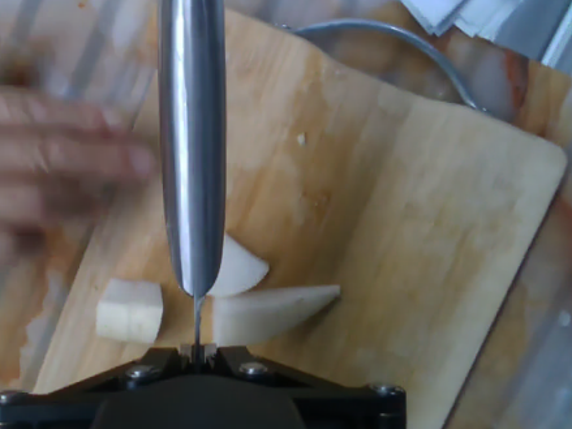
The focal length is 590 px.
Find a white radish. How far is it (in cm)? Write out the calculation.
Position in the image: (258, 314)
Endpoints: (272, 290), (280, 332)
Span in the image = √((280 − 272)² + (332 − 290)²) = 43 px
True span ≈ 2.3 cm
Depth = focal length × true span / span in the image = 590 × 2.3 / 43 = 31.6 cm
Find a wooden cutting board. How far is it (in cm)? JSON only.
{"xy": [391, 210], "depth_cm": 33.5}
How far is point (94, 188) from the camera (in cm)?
29.6
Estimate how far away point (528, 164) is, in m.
0.34
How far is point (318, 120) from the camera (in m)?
0.33
